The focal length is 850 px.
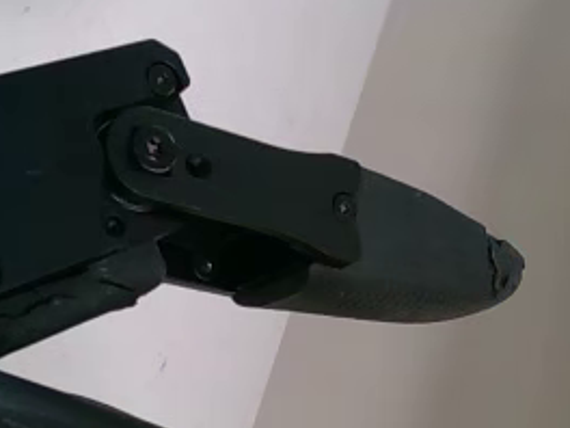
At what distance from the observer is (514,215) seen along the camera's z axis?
41.58 inches

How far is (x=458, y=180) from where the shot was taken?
3.607 ft

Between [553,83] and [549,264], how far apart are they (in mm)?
249

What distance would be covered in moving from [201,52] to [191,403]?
23.9 cm

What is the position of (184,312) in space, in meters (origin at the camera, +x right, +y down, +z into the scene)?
(-0.066, 0.064, 0.547)

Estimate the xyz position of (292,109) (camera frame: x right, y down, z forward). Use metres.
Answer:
(0.005, -0.079, 0.653)

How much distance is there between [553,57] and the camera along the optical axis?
3.716ft

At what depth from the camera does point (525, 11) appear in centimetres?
117.1

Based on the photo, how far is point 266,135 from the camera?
0.610m

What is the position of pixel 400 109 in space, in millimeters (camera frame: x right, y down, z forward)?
(153, -139, 1164)

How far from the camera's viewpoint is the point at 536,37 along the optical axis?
1.151 m

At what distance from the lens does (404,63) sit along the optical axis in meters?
1.189

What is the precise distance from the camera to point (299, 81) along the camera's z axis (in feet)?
2.147

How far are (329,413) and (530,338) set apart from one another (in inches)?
9.70

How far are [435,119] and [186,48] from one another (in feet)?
2.317

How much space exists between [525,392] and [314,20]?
0.517 meters

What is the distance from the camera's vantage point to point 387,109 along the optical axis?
1.169 m
